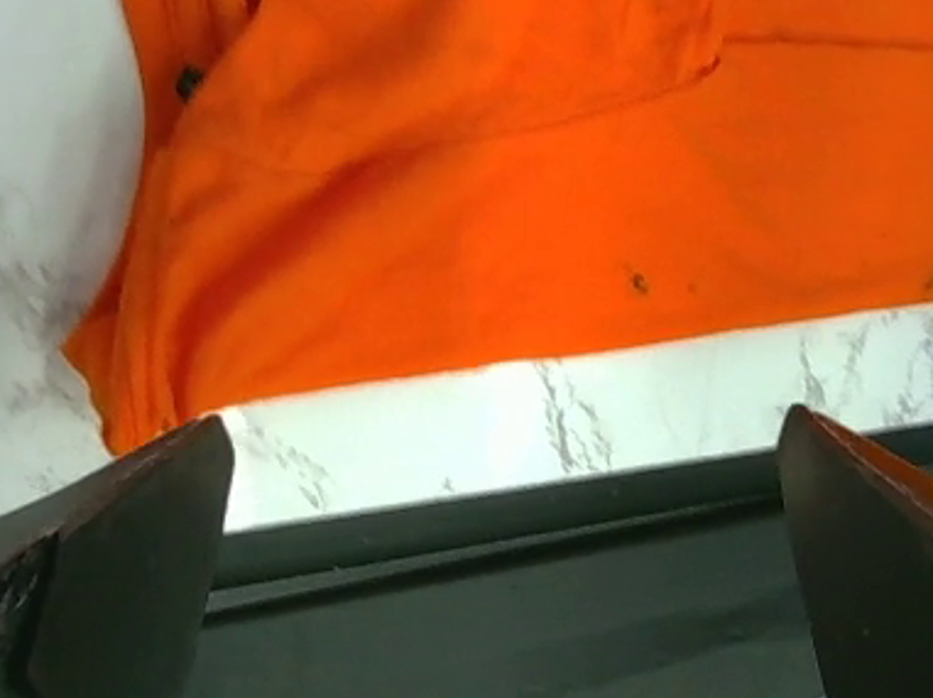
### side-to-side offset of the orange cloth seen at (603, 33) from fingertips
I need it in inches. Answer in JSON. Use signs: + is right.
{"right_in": 1.3}

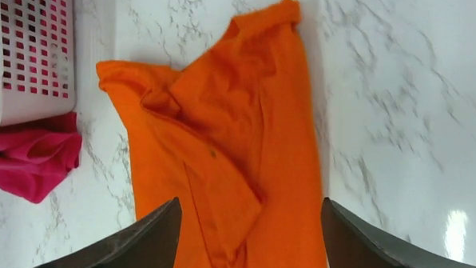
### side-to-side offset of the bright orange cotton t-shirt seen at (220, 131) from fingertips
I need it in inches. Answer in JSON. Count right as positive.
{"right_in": -1.0}

